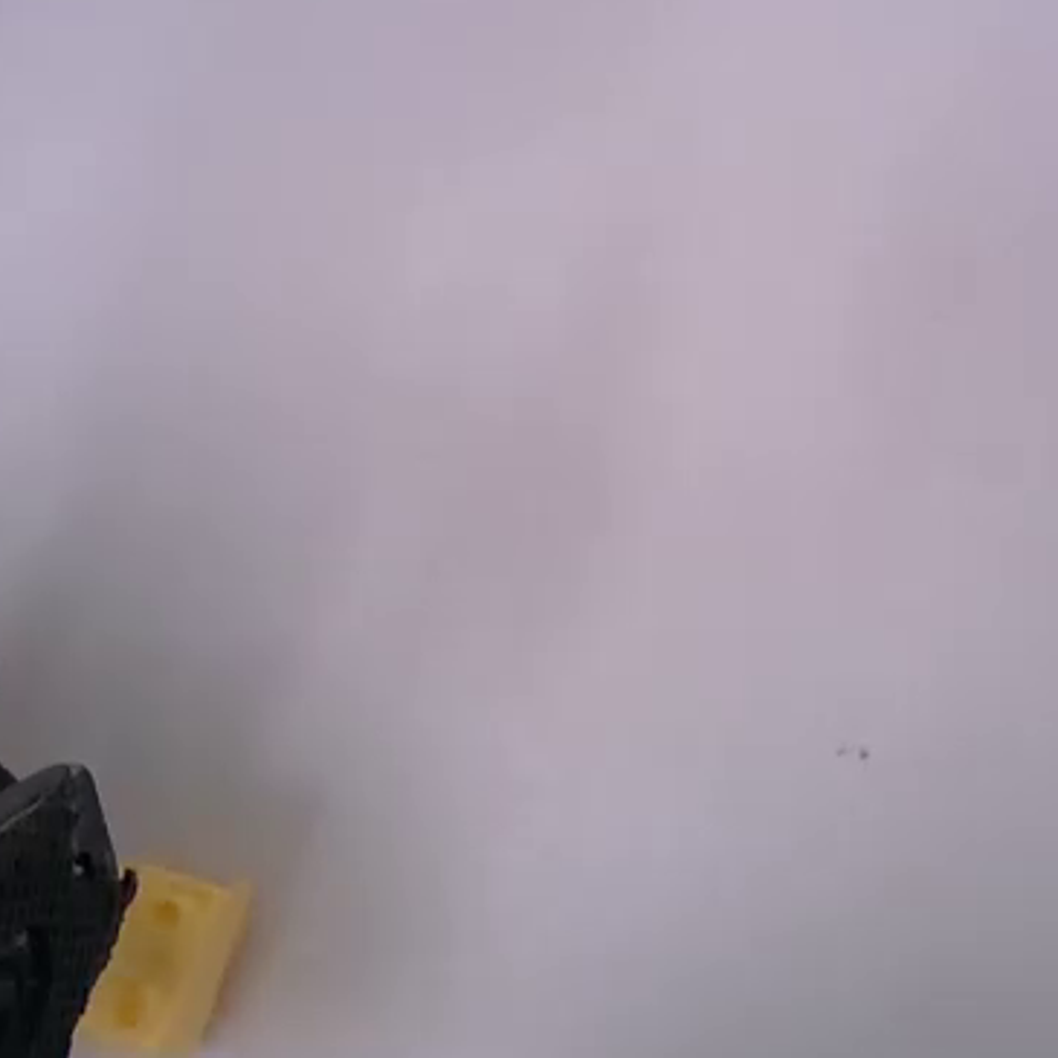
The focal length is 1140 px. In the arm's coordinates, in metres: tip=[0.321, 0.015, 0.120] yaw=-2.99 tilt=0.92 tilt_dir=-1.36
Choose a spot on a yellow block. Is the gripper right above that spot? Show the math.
Yellow block: pixel (169, 963)
Where the gripper would land: (730, 918)
Error right in the image ≈ -0.111 m
Error up in the image ≈ -0.008 m
Image right, in the arm's axes = (cos(yaw), sin(yaw)) = (cos(-2.99), sin(-2.99)) = (-0.989, -0.151)
Image up, in the arm's axes = (-sin(yaw), cos(yaw)) = (0.151, -0.989)
Move = error right · image right + error up · image up = -0.111 · (-0.989, -0.151) + (-0.008) · (0.151, -0.989) = (0.109, 0.025) m
New position = tip + move = (0.321, 0.015) + (0.109, 0.025) = (0.430, 0.040) m
Distance to move = √(0.109² + 0.025²) = 0.112 m
Lined up (within 0.02 m)? 0.112 ≥ 0.02, so no
